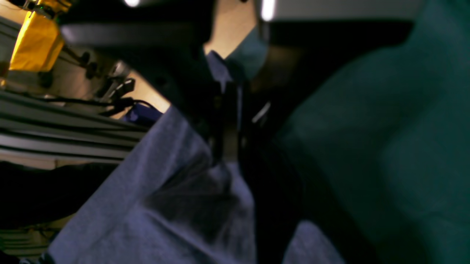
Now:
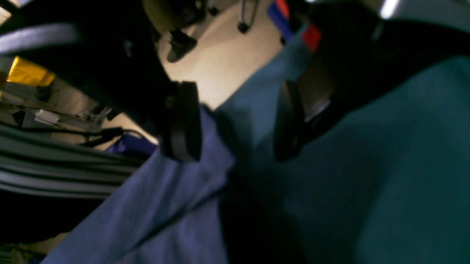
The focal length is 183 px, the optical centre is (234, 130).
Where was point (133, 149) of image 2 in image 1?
[144, 117]
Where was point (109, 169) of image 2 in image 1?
[125, 135]
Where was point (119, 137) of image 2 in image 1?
[130, 107]
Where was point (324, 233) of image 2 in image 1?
[330, 146]
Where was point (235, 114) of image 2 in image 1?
[244, 59]
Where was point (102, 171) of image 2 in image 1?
[119, 136]
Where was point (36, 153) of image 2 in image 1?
[53, 119]
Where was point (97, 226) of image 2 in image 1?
[125, 173]
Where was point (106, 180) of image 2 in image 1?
[123, 145]
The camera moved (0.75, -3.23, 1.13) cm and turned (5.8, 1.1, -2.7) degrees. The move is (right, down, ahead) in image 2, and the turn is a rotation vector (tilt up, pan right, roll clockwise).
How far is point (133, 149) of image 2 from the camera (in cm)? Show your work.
In image 1: (144, 117)
Lens distortion: too large to triangulate
Estimated depth ≈ 38.4 cm
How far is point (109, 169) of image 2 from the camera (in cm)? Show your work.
In image 1: (125, 135)
Lens distortion: too large to triangulate
Estimated depth ≈ 34.2 cm
